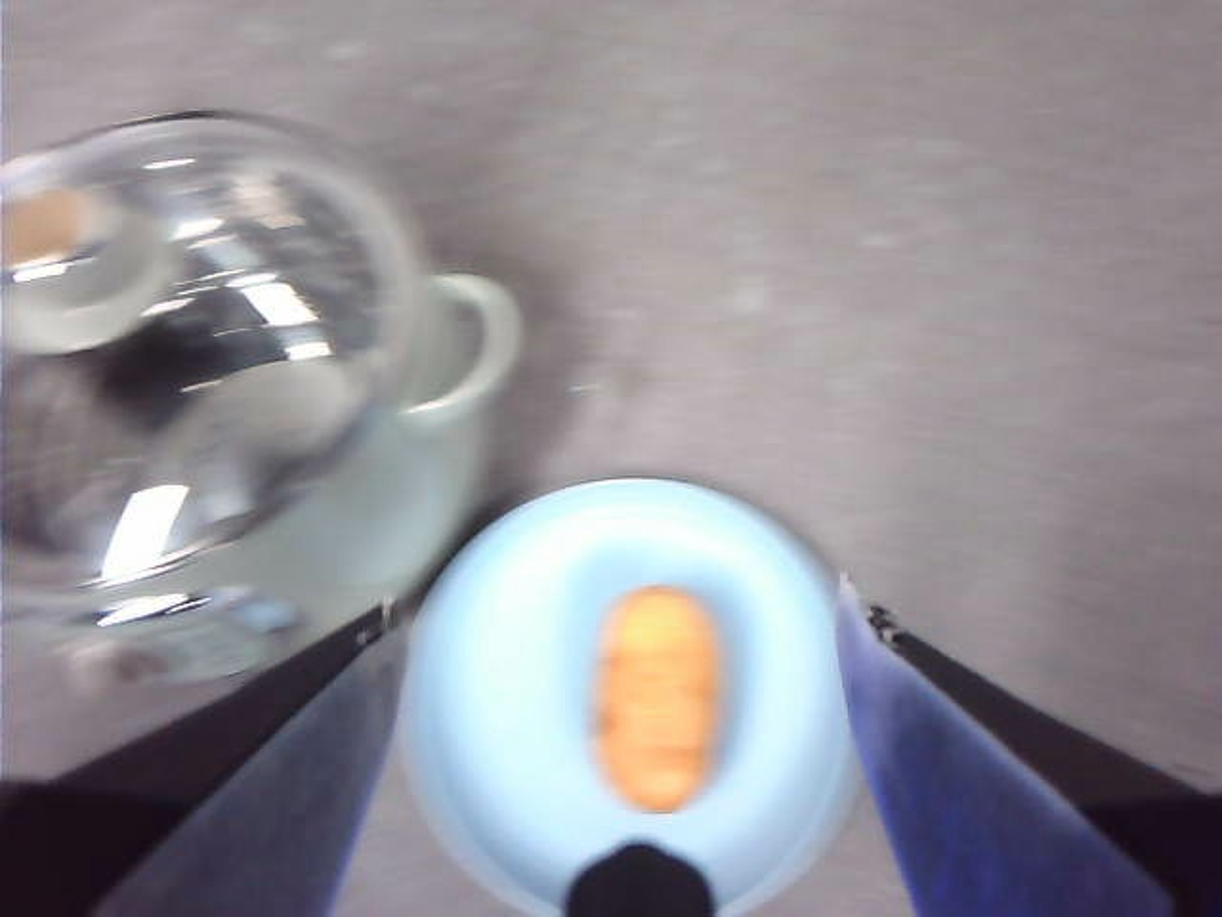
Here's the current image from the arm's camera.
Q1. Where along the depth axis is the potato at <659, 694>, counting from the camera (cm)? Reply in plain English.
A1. The camera sees the potato at <659, 694> at a depth of 35 cm.

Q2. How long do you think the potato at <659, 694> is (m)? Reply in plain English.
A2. The true length of the potato at <659, 694>, not its pixel size, is 0.09 m.

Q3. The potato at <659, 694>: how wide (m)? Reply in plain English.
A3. A grasp on the potato at <659, 694> requires a jaw opening of about 0.05 m.

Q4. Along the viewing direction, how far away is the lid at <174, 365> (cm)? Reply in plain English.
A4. The lid at <174, 365> appears at a camera distance of 47 cm.

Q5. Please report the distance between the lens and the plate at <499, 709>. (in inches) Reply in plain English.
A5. The z-distance from the camera to the plate at <499, 709> is 16 in.

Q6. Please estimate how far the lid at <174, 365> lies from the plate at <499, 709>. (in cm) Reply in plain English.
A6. The actual distance between the lid at <174, 365> and the plate at <499, 709> is close to 26 cm.

